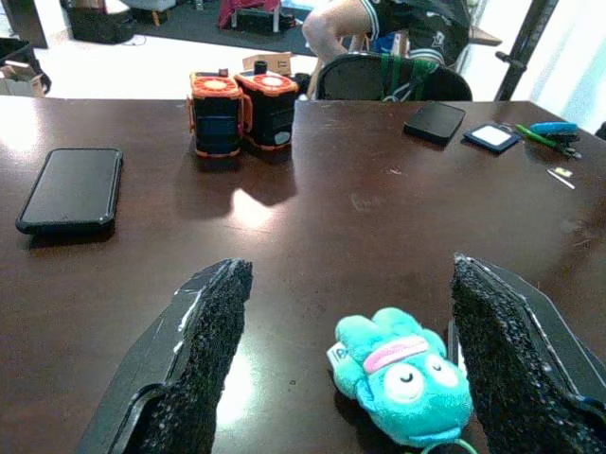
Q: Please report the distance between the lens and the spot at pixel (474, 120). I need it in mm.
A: 743 mm
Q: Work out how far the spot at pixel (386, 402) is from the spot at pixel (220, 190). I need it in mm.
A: 298 mm
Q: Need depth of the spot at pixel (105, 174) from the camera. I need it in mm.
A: 408 mm
